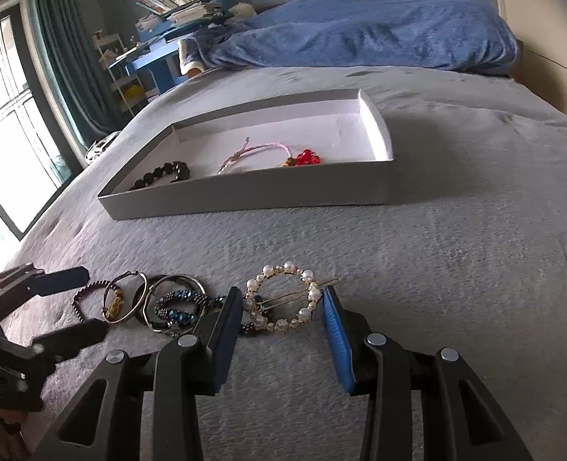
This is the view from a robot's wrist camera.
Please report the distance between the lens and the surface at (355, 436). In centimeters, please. Roughly 7.5cm.
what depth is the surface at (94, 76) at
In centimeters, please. Roughly 125.3cm from the viewpoint.
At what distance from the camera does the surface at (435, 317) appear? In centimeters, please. The camera is 10.6cm from the surface at (435, 317).
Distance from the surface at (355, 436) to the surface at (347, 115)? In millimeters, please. Roughly 323mm.
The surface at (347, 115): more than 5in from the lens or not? yes
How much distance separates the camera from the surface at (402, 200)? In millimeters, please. About 172mm from the camera.
